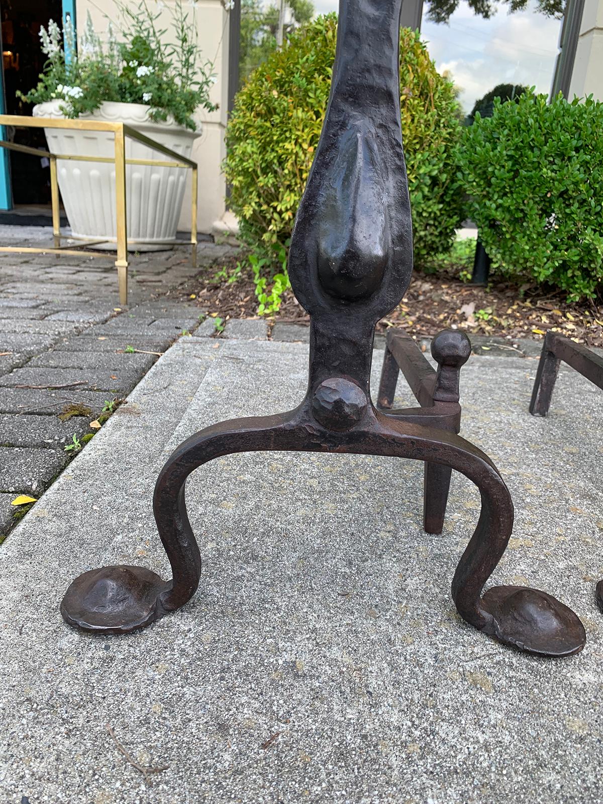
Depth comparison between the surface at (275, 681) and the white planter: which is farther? the white planter
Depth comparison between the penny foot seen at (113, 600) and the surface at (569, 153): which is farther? the surface at (569, 153)
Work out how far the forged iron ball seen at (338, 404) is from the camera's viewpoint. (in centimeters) ~59cm
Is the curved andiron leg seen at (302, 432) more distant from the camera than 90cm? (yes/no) no
